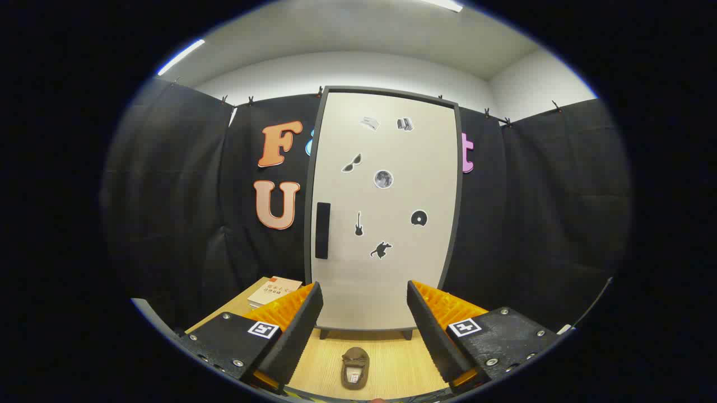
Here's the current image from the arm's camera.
- What's the camera's distance to the point at x=424, y=102?
- Around 423 millimeters.
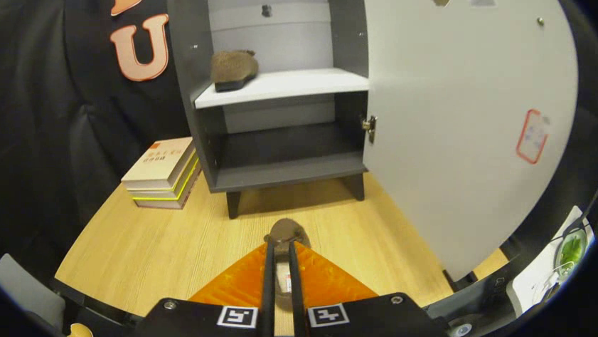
- What's the camera's distance to the point at x=178, y=176?
- Around 537 millimeters.
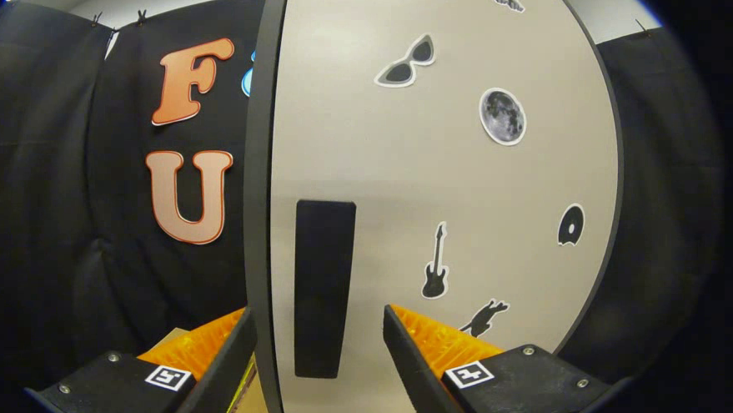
- What's the camera's distance to the point at x=215, y=136?
- Around 662 millimeters.
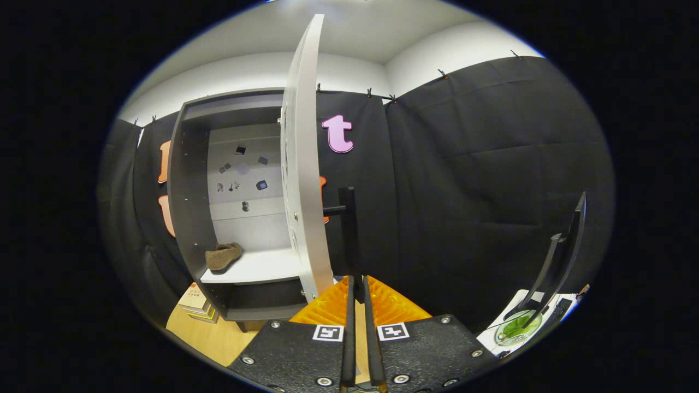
- What's the camera's distance to the brown shoe seen at x=223, y=255?
- Around 401 millimeters.
